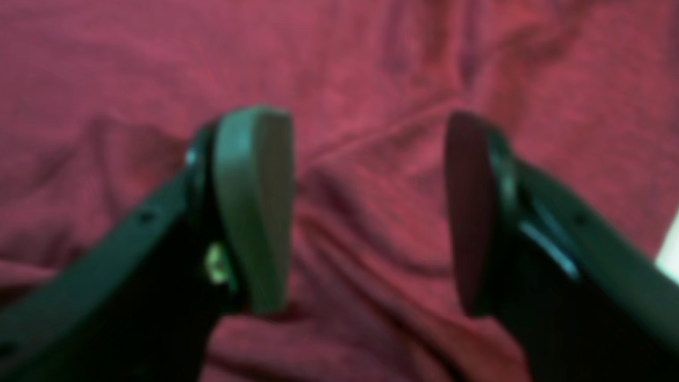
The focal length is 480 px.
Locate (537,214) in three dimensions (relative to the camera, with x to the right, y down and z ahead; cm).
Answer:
(3.3, 0.4, 7.9)

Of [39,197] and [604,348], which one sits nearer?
[604,348]

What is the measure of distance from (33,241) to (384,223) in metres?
0.143

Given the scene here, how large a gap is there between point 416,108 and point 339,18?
0.056 metres

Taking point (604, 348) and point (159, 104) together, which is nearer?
point (604, 348)

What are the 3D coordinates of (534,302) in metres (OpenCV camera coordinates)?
(0.033, 0.019, 0.080)

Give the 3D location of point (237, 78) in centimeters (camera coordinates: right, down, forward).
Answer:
(-4.2, -4.7, 20.3)

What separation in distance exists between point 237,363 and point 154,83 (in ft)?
0.405

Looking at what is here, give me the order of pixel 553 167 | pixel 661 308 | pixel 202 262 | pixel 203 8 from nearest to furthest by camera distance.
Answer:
pixel 661 308, pixel 202 262, pixel 553 167, pixel 203 8

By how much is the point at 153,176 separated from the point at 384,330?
0.354 ft

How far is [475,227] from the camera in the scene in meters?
0.094

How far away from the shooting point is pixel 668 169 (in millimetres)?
147

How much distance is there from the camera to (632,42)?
0.520 feet

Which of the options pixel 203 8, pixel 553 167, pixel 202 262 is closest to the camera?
pixel 202 262

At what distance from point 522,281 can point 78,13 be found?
238mm

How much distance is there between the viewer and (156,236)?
3.07 inches

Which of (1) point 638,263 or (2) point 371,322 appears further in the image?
(2) point 371,322

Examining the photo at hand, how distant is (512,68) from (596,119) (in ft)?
0.108

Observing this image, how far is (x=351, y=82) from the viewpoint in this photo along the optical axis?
18.7 cm

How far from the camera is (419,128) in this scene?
17.0cm

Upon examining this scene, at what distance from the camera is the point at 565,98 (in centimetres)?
16.0

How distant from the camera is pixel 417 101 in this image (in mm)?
174

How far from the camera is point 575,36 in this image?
0.534 ft
